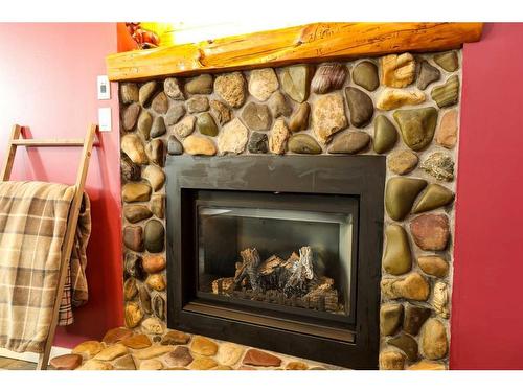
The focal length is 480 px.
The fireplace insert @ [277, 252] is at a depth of two hundred twenty-seven centimetres.
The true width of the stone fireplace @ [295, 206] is one hundred forty-two centimetres.
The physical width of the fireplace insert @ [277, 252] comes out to one hundred six centimetres.
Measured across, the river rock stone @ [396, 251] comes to ten centimetres.
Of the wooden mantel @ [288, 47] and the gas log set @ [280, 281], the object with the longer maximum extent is the wooden mantel.
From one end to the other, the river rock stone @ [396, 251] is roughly twenty centimetres.
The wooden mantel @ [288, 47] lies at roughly one hundred ninety-one centimetres from the camera.
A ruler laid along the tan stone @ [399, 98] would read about nineteen centimetres.
